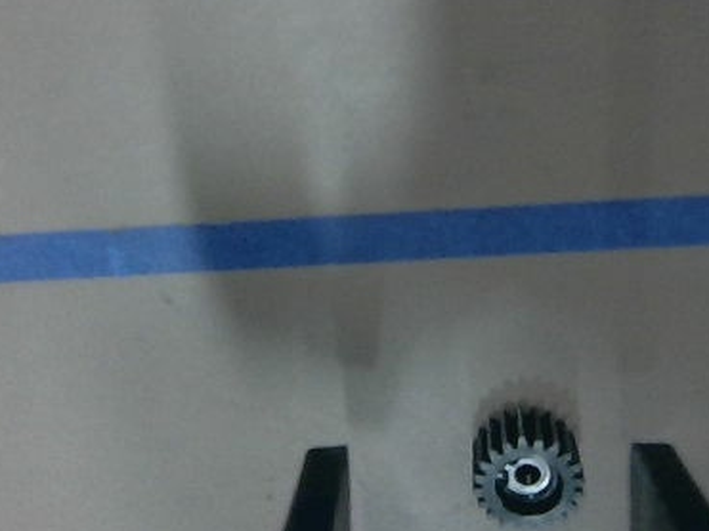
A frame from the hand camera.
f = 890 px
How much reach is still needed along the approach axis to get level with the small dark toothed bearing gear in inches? 0.5 inches
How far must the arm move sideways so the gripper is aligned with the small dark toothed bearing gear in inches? right by 0.3 inches
